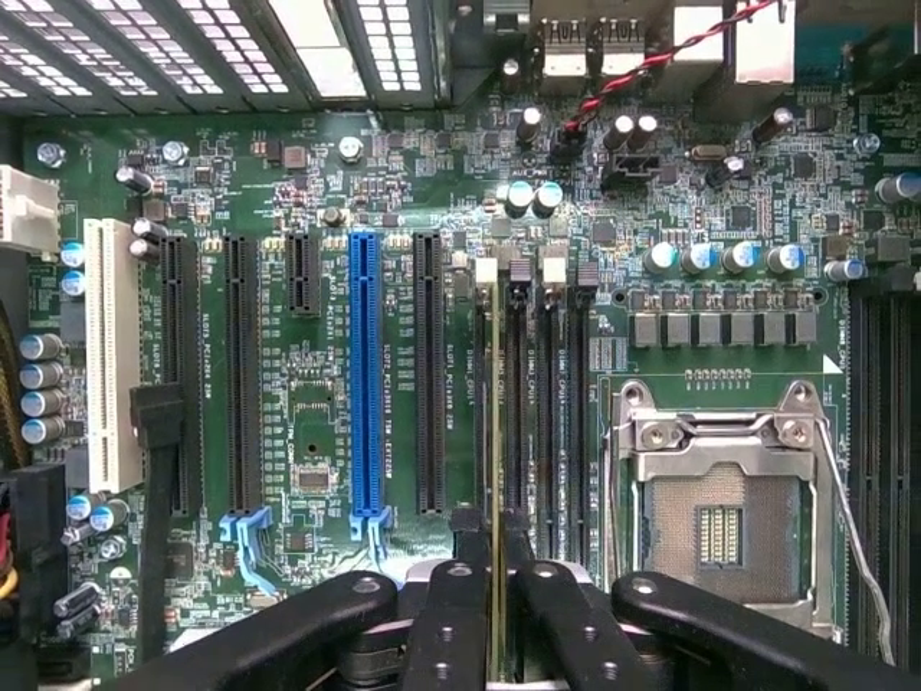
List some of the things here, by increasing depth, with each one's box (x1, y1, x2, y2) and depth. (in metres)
- black expansion slot: [567, 262, 599, 564], 0.173 m
- white plastic connector: [83, 219, 142, 492], 0.176 m
- silver cylindrical capacitor: [751, 107, 794, 145], 0.177 m
- silver cylindrical capacitor: [115, 166, 154, 196], 0.180 m
- silver cylindrical capacitor: [679, 243, 712, 275], 0.181 m
- silver cylindrical capacitor: [721, 240, 757, 274], 0.181 m
- silver cylindrical capacitor: [766, 243, 803, 274], 0.181 m
- silver cylindrical capacitor: [642, 242, 676, 274], 0.181 m
- silver cylindrical capacitor: [532, 181, 563, 219], 0.181 m
- silver cylindrical capacitor: [823, 259, 865, 282], 0.181 m
- black expansion slot: [223, 236, 263, 512], 0.181 m
- black expansion slot: [285, 229, 322, 318], 0.182 m
- black expansion slot: [160, 236, 203, 517], 0.182 m
- silver cylindrical capacitor: [19, 333, 63, 361], 0.183 m
- black expansion slot: [413, 232, 446, 512], 0.183 m
- silver cylindrical capacitor: [19, 361, 65, 390], 0.183 m
- silver cylindrical capacitor: [20, 389, 66, 417], 0.184 m
- silver cylindrical capacitor: [89, 500, 130, 533], 0.184 m
- silver cylindrical capacitor: [52, 582, 102, 619], 0.189 m

